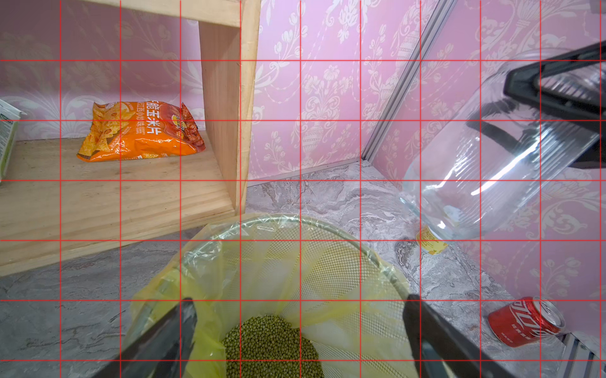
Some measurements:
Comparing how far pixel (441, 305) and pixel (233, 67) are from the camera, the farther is pixel (441, 305).
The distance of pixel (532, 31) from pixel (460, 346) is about 29.7 in.
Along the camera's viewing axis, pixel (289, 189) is 26.3 in out.
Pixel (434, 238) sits 23.0 in from the camera.
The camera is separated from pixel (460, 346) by 2.6 in.
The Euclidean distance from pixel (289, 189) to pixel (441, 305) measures 19.0 in.
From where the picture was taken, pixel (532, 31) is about 19.5 in away.
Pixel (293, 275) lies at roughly 11.5 in from the camera.
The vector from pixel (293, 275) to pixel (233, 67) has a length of 9.6 in.
